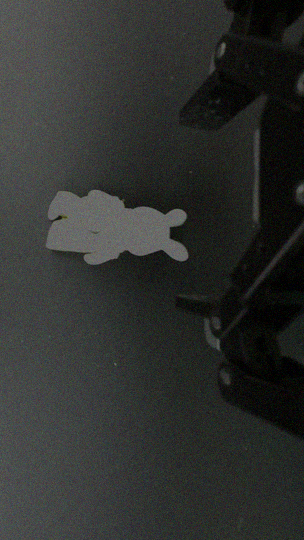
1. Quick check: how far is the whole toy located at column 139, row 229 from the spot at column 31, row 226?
about 73 millimetres
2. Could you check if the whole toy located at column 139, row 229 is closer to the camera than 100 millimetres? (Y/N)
N
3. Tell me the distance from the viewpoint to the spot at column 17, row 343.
about 209 millimetres
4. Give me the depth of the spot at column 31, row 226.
about 209 millimetres
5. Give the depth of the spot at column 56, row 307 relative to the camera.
about 216 millimetres
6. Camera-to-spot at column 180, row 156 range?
about 240 millimetres
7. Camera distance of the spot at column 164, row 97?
about 234 millimetres
